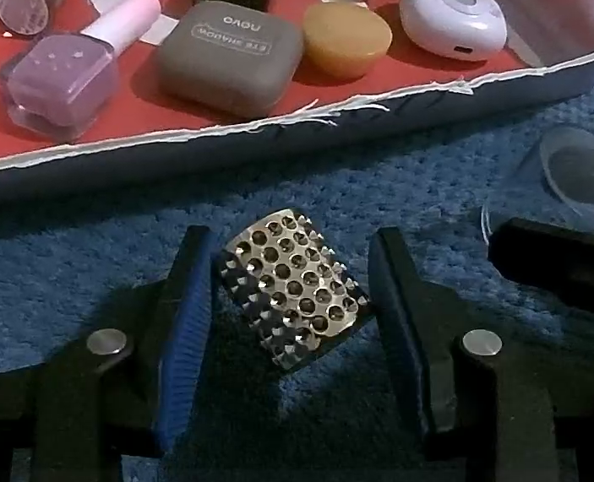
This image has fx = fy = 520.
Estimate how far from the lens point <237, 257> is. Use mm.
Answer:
About 111 millimeters
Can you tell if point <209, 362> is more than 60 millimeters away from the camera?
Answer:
Yes
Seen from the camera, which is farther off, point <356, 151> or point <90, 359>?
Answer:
Point <356, 151>
